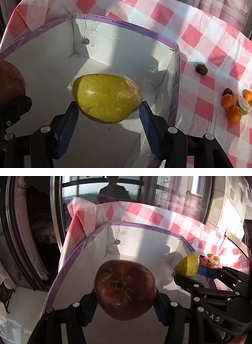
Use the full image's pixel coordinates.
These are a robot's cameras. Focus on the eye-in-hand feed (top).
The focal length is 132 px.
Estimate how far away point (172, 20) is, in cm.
33.3
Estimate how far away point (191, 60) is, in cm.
35.3
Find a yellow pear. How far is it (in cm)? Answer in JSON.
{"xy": [105, 97], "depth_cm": 9.4}
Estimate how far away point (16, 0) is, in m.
0.810
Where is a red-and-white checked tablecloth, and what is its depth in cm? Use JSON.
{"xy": [204, 49], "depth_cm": 32.1}
